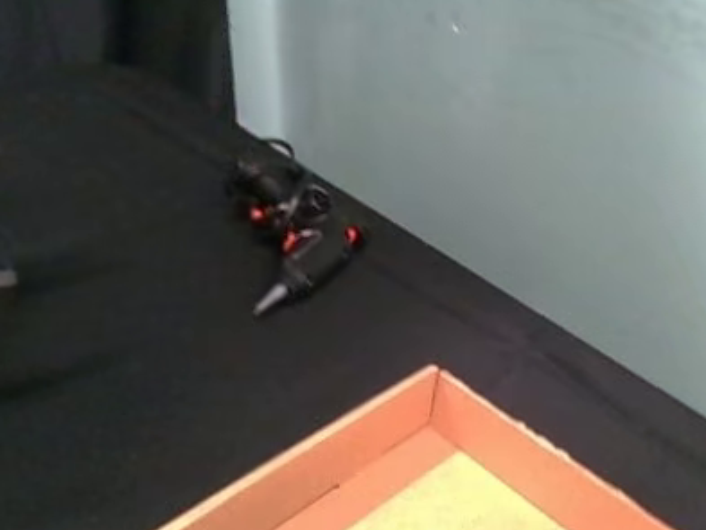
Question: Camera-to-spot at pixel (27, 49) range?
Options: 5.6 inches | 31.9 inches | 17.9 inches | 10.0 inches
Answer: 31.9 inches

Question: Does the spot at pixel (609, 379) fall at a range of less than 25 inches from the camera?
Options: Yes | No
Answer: Yes

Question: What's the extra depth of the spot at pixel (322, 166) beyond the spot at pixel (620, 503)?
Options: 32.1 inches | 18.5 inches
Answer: 32.1 inches

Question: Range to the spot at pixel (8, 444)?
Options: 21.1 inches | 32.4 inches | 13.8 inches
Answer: 13.8 inches

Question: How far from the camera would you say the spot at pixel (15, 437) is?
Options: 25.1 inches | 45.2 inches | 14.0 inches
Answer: 14.0 inches

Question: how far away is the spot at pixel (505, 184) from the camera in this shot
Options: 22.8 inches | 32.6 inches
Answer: 32.6 inches

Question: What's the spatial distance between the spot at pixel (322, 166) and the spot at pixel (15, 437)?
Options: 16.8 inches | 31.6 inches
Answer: 31.6 inches

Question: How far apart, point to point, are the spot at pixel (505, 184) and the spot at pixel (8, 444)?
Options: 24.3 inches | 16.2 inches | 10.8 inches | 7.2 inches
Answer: 24.3 inches

